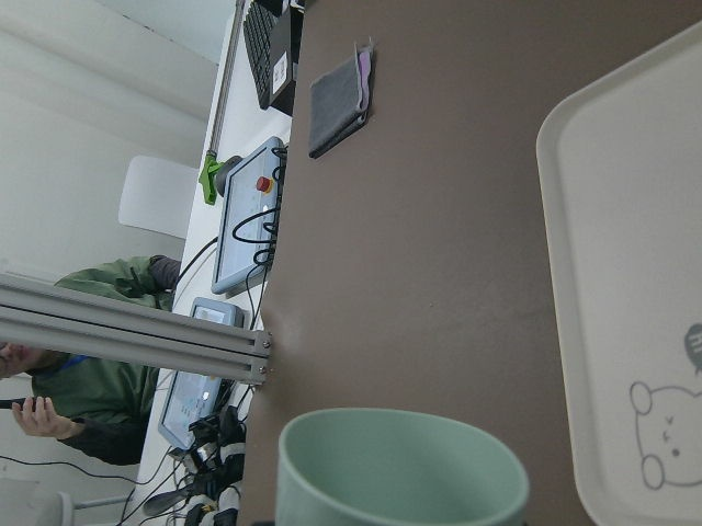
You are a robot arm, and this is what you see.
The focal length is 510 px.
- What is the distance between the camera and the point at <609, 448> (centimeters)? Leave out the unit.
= 31.7
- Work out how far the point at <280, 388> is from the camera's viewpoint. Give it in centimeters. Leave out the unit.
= 63.0
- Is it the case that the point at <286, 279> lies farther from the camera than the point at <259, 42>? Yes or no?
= no
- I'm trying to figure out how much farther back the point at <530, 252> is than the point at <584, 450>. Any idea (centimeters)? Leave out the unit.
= 8.2
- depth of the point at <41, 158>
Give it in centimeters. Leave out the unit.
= 229.2
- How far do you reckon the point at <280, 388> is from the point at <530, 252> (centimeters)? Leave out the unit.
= 36.1
